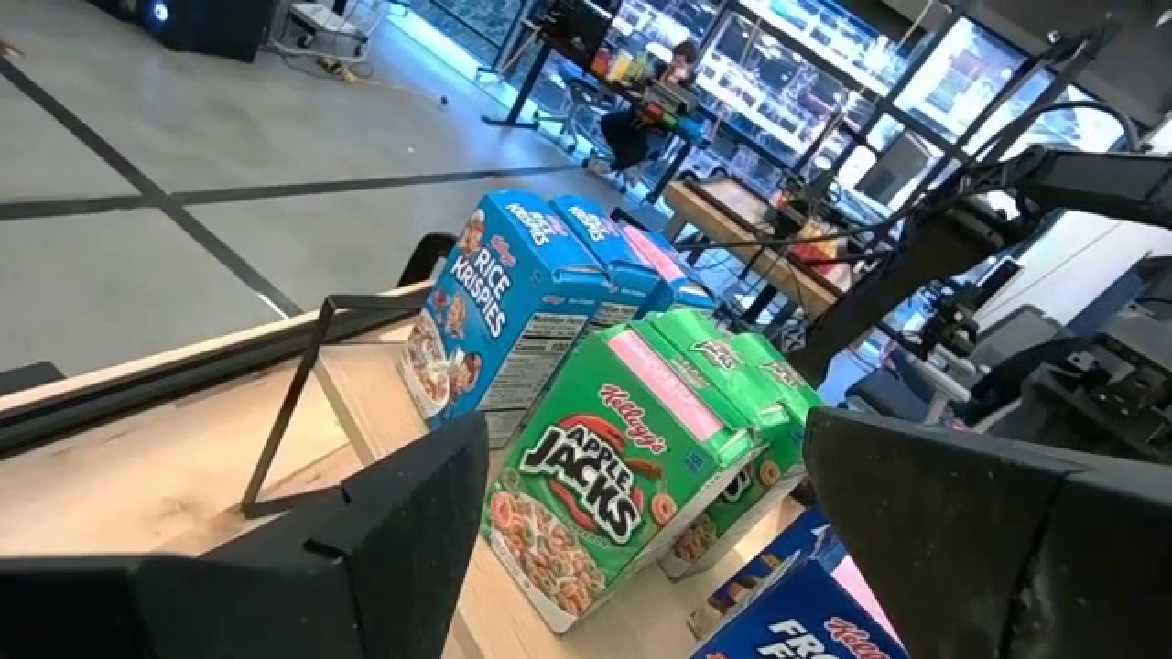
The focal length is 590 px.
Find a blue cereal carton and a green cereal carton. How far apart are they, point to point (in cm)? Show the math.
Blue cereal carton: at (522, 284), depth ~ 27.4 cm
Green cereal carton: at (632, 447), depth ~ 24.0 cm
Difference across the image ~ 8.4 cm
Depth difference = 27.4 - 24.0 = 3.4 cm
Total distance = sqrt(difference across the image**2 + depth difference**2) = sqrt(8.4**2 + 3.4**2) = 9.1 cm
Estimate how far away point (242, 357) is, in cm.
46.3
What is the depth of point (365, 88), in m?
3.68
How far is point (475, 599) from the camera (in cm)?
25.9
